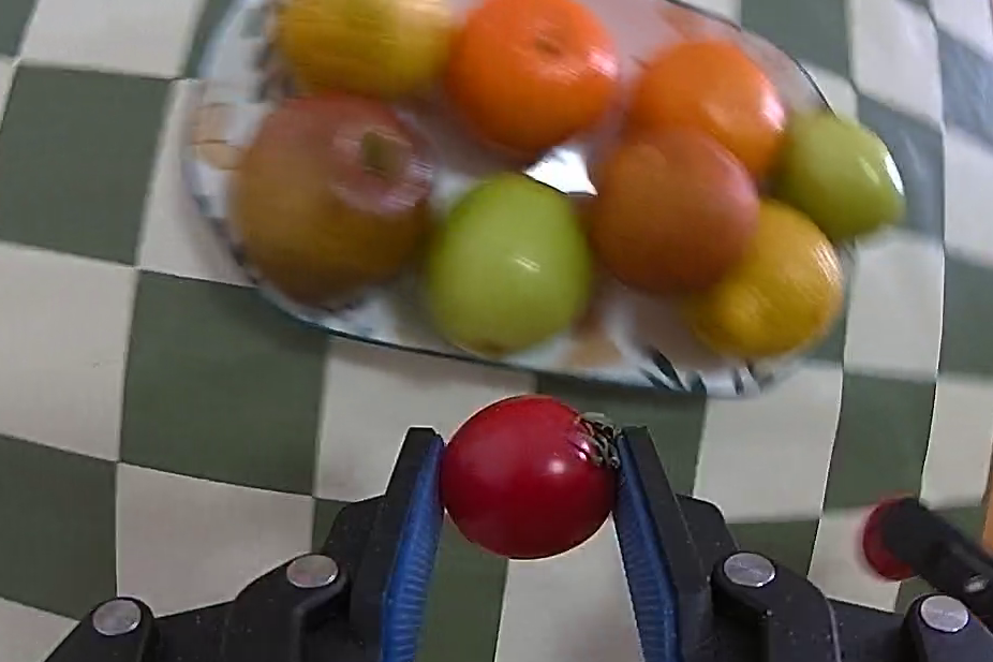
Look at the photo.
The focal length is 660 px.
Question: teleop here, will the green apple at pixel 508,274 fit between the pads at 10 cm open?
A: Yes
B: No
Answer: A

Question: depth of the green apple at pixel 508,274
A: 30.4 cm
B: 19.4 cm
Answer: B

